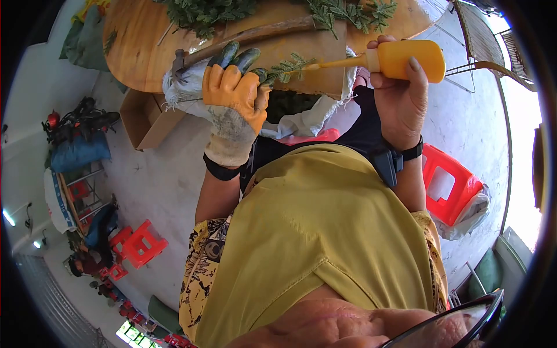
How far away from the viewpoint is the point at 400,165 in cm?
21.1

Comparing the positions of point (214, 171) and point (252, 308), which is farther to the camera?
point (214, 171)

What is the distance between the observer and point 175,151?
1337mm

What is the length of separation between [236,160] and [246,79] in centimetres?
12.1

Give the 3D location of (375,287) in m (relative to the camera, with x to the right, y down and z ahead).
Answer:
(0.108, 0.125, 0.134)

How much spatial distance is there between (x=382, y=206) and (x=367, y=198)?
2.5 centimetres

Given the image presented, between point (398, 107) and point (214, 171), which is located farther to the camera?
point (214, 171)

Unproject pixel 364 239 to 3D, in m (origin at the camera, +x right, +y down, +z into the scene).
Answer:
(0.111, 0.086, 0.183)

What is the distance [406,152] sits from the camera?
0.203 m

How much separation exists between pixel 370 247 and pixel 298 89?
0.256 metres

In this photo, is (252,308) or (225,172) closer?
(252,308)

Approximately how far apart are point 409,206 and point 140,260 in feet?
7.143

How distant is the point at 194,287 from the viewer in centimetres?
18.4

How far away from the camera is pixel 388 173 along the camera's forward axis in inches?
8.54

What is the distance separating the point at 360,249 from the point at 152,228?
2206 mm

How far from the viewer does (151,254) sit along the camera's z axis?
1.576m

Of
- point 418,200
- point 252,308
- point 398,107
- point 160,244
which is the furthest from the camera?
point 160,244

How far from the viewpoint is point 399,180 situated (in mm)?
223

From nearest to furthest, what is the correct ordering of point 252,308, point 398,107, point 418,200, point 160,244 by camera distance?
point 252,308 < point 398,107 < point 418,200 < point 160,244

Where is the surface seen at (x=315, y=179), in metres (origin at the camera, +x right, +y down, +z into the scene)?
(0.069, 0.019, 0.286)

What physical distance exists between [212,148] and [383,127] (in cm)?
26.2

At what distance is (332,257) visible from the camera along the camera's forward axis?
0.169m

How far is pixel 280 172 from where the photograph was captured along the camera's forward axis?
330mm
